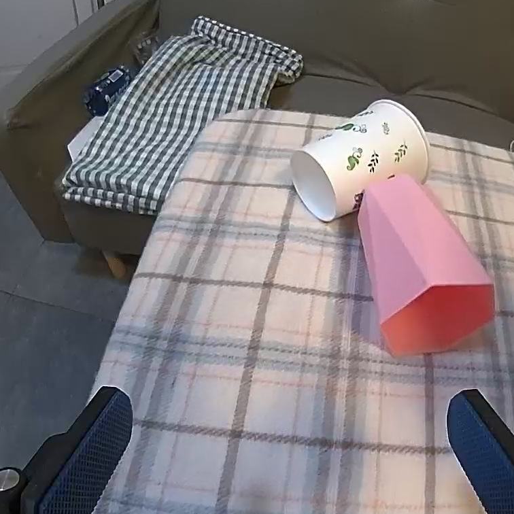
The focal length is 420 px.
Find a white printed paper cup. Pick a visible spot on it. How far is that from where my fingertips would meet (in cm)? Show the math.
Where the fingertips would meet: at (287, 386), depth: about 13.1 cm
White printed paper cup: at (377, 144), depth: about 25.9 cm
Forward = object depth - fingertip depth = 25.9 - 13.1 = 12.8 cm
Right of the fingertips: about 5.9 cm
Down from the fingertips: about -12.2 cm
Total distance = sqrt(forward^2 + right^2 + down^2) = sqrt(12.8^2 + 5.9^2 + (-12.2)^2) = 18.6 cm
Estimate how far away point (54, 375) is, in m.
0.732
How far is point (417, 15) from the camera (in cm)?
73.8
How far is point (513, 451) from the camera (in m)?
0.076
